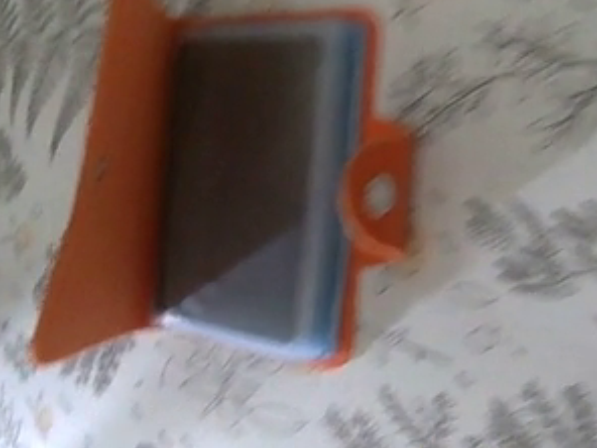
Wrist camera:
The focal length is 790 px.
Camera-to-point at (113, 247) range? 8.9 inches
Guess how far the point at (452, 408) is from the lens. 8.1 inches
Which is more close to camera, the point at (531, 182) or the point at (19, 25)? the point at (531, 182)
